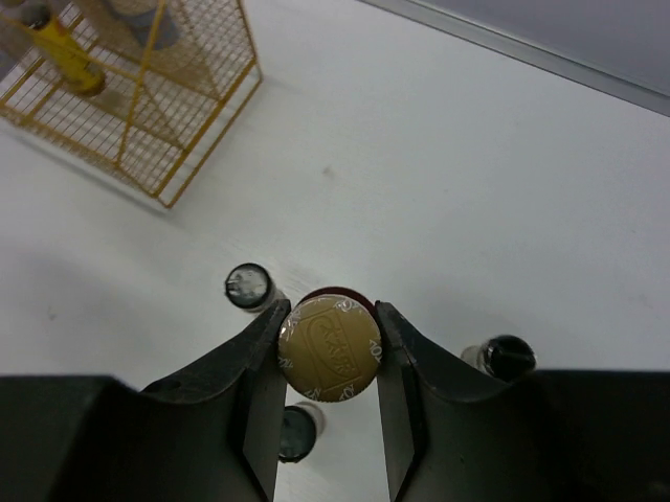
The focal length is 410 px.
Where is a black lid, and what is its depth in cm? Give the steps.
Position in the image: (298, 428)
Endpoints: (295, 463), (301, 409)
Span in pixels = √((301 − 295)² + (463 − 409)²) = 54 px
Actual span ≈ 4.0 cm
Depth = focal length × actual span ÷ span in pixels = 410 × 4.0 ÷ 54 = 30.4 cm
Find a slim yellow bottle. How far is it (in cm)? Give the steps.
Position in the image: (85, 78)
Endpoints: (50, 59), (74, 39)
Span in pixels = √((74 − 50)² + (59 − 39)²) = 31 px
Actual span ≈ 3.4 cm
Depth = focal length × actual span ÷ span in pixels = 410 × 3.4 ÷ 31 = 45.0 cm
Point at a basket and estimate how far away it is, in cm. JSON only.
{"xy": [175, 60], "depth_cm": 51.0}
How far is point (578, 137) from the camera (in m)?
0.495
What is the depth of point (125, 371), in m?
0.440
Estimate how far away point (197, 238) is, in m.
0.482
